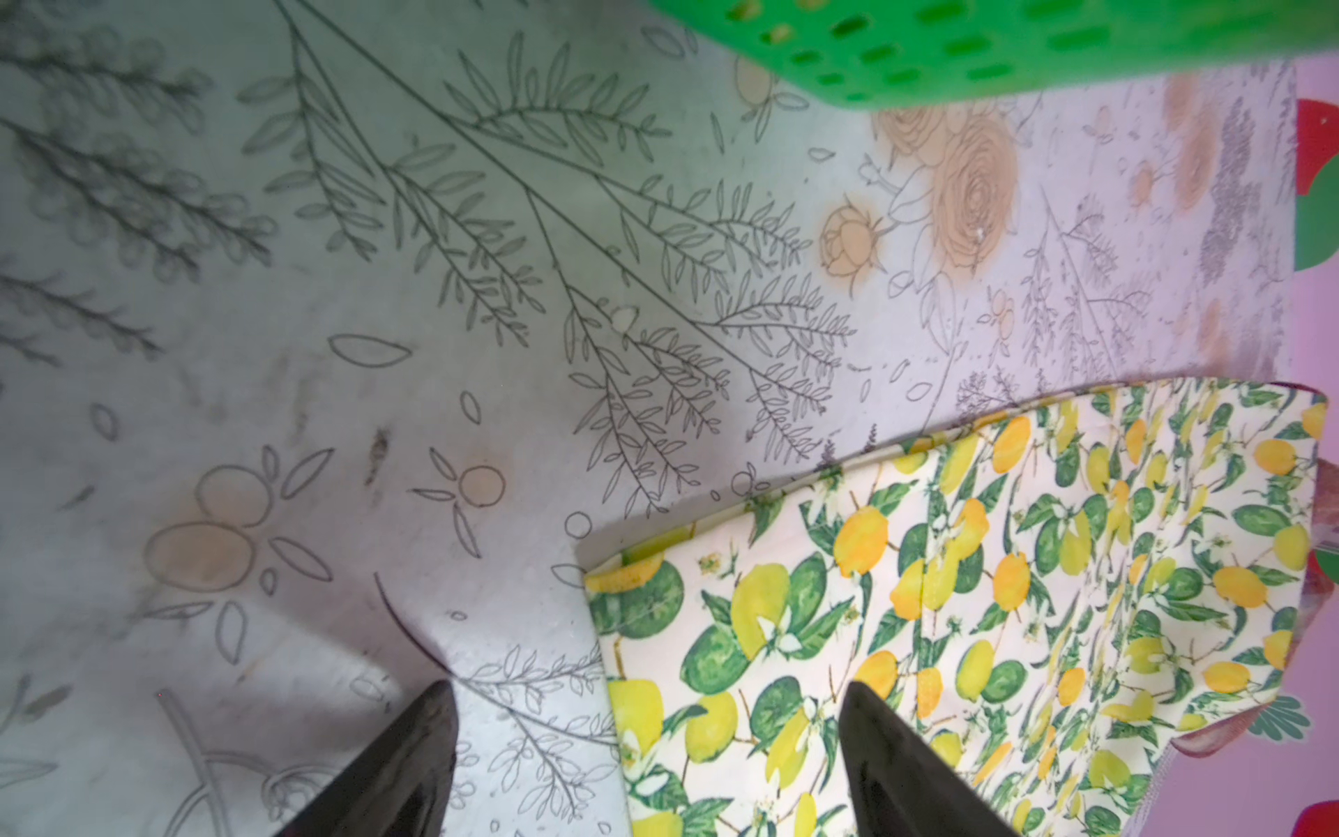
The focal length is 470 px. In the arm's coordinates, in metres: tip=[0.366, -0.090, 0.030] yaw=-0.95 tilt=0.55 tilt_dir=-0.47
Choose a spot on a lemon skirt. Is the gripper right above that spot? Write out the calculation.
Lemon skirt: pixel (1015, 616)
Where the gripper would land: (611, 658)
Error right in the image ≈ 0.199 m
Error up in the image ≈ -0.049 m, ignoring height (the point only appears above the landing spot because of the viewpoint)
Image right, in the arm's axes = (cos(yaw), sin(yaw)) = (cos(-0.95), sin(-0.95)) = (0.582, -0.813)
Image up, in the arm's axes = (-sin(yaw), cos(yaw)) = (0.813, 0.582)
Move = error right × image right + error up × image up = 0.199 × (0.582, -0.813) + (-0.049) × (0.813, 0.582) = (0.076, -0.190) m
Target = tip + move = (0.366, -0.090) + (0.076, -0.190) = (0.442, -0.280) m
Length of the move = √(0.076² + (-0.190)²) = 0.205 m
Lined up (within 0.02 m)? 0.205 ≥ 0.02, so no
